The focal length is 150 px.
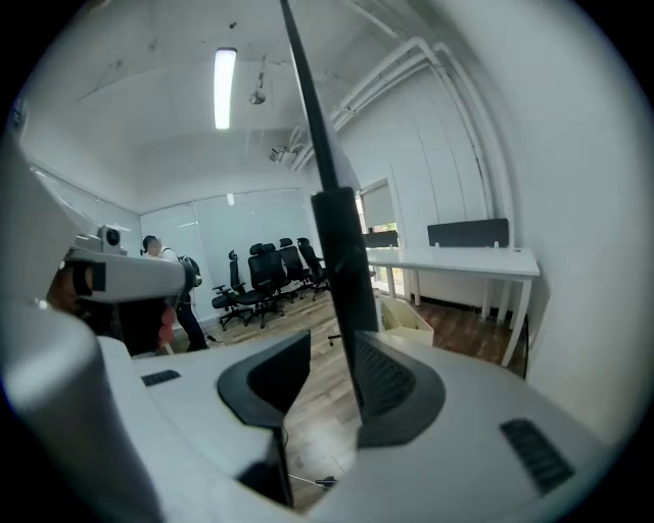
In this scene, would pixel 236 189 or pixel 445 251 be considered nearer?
pixel 445 251

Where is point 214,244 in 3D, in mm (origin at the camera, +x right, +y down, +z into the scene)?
(-2225, -256, 2525)

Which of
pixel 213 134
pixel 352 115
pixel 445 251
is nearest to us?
pixel 445 251

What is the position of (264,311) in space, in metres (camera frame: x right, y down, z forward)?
(-1.094, 0.870, 2.340)

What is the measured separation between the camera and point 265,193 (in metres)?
2.939

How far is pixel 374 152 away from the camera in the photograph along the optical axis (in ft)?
5.965

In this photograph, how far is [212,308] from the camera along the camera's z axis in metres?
2.500

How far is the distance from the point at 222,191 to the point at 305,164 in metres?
1.877

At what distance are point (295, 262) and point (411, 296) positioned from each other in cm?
222.4

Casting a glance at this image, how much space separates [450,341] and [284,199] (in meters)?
3.564

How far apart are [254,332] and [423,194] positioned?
9.110ft

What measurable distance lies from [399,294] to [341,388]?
1.570 metres

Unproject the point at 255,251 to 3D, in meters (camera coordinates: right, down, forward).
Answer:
(-1.248, -0.105, 2.420)

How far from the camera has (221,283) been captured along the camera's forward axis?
2626 millimetres

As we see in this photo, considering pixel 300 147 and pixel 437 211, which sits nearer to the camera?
pixel 437 211

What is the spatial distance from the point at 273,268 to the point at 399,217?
90.94 inches

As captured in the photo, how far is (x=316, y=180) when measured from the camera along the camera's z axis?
3079mm

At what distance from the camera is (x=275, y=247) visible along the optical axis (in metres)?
3.027

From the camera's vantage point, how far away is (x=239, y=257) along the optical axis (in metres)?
2.788

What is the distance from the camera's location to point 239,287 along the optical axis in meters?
2.282

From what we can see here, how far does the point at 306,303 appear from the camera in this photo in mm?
2603

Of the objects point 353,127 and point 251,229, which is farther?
point 251,229

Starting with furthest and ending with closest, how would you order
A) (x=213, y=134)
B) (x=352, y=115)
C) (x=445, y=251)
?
(x=213, y=134) > (x=352, y=115) > (x=445, y=251)
